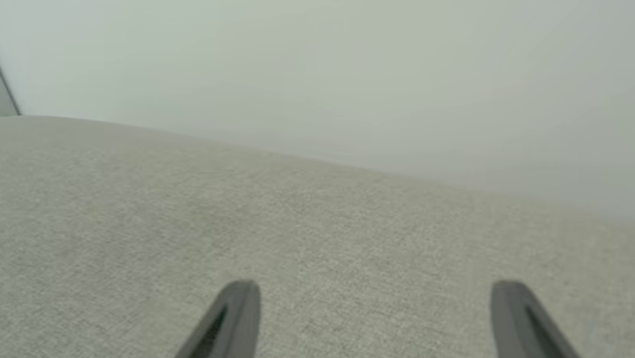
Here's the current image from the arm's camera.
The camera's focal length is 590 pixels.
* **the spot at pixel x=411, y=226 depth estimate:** 0.305 m.
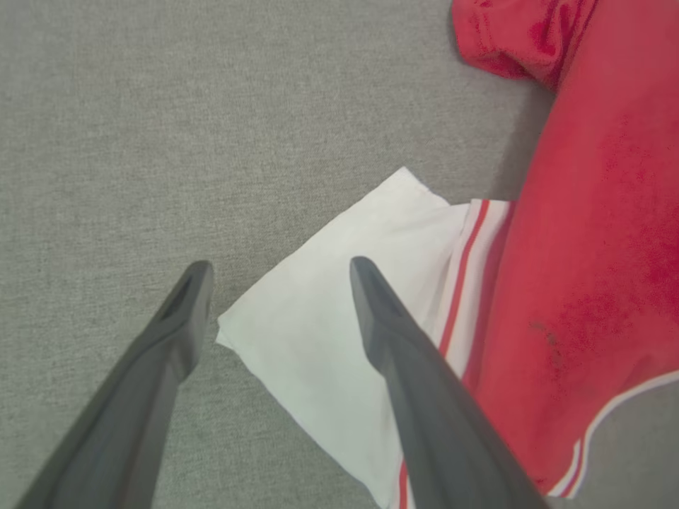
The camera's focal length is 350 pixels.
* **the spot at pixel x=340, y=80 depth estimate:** 0.202 m.
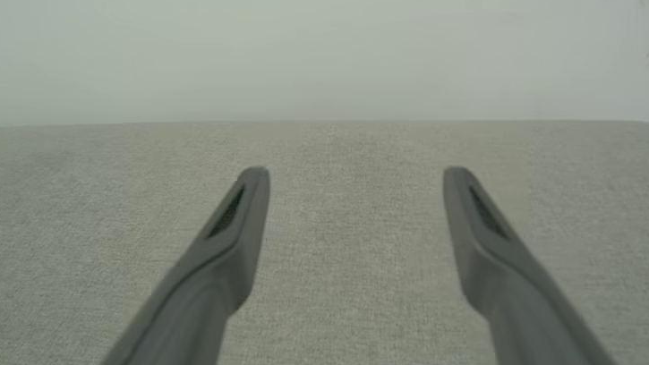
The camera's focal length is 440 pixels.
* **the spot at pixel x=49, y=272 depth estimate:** 0.316 m.
